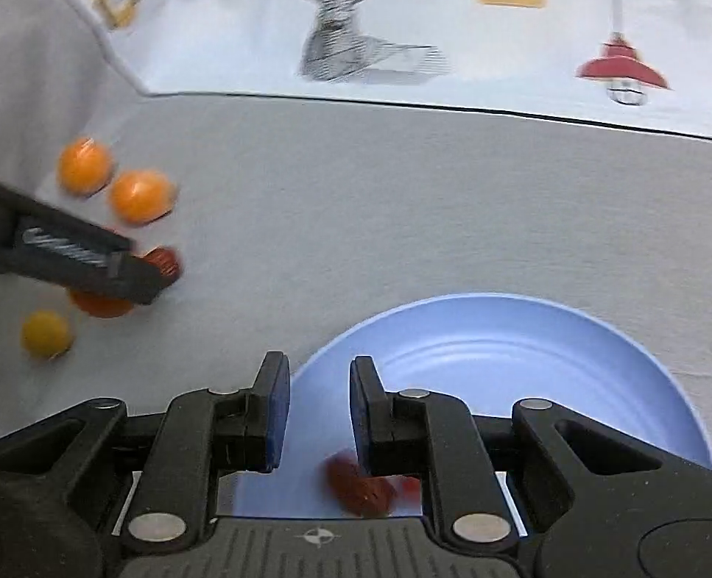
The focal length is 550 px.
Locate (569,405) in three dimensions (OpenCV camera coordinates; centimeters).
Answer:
(9.9, 5.5, 23.8)

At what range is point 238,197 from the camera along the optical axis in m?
0.348

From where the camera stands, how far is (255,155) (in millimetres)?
374

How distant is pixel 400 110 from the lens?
0.396m

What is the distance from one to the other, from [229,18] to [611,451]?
0.520 metres

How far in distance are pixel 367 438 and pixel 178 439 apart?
36 millimetres

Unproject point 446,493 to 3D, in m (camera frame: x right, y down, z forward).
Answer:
(0.012, 0.027, 0.068)

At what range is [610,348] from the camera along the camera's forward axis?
0.774 ft

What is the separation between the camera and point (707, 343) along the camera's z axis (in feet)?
0.830

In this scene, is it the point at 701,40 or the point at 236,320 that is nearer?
the point at 236,320

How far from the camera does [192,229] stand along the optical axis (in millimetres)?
332

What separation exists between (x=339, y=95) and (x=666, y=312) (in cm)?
28.7

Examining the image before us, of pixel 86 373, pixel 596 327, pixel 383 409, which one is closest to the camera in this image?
pixel 383 409

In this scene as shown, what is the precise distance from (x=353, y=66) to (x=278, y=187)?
153mm

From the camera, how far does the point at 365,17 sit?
0.446 meters

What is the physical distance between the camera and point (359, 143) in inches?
14.74

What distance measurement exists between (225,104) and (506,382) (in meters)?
0.311

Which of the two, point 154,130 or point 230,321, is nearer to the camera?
point 230,321

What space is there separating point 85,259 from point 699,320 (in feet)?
0.968

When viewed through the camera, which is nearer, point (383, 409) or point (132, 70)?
point (383, 409)

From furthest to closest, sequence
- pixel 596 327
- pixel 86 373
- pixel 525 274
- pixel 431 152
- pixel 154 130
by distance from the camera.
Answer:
1. pixel 154 130
2. pixel 431 152
3. pixel 525 274
4. pixel 86 373
5. pixel 596 327

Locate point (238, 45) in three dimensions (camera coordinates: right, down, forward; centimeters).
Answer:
(-10.7, -22.4, 46.4)

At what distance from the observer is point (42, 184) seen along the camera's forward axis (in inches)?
14.26
